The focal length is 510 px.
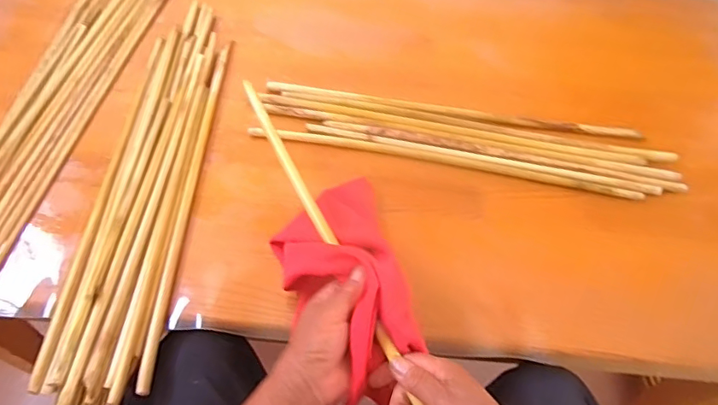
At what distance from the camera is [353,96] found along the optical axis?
0.644 metres

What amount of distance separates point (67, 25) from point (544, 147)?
628mm

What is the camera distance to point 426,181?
0.586 meters

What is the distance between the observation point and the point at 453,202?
0.572 meters

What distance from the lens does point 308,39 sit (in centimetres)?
72.3

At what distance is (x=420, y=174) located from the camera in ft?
1.935

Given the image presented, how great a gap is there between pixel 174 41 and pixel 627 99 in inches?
23.56

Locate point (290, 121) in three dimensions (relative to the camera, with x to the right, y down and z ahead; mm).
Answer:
(-83, -97, 622)

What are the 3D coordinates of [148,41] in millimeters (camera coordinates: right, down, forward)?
(-281, -215, 685)

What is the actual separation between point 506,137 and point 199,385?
435 millimetres

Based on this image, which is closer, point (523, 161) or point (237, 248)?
point (237, 248)

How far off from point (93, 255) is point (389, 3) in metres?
0.525

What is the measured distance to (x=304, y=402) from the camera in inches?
15.27

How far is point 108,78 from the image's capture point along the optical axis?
25.45 inches

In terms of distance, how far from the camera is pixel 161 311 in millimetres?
492

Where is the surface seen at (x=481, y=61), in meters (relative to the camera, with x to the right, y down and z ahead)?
(0.170, -0.196, 0.720)

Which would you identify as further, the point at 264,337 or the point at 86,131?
the point at 86,131

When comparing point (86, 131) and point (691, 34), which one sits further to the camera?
point (691, 34)

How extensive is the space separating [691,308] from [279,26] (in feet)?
1.991

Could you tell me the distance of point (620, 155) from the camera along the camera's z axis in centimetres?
60.5

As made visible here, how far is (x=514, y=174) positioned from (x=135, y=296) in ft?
1.393

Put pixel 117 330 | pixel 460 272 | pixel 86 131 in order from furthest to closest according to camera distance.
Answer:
pixel 86 131, pixel 460 272, pixel 117 330

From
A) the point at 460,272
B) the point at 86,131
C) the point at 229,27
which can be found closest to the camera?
the point at 460,272
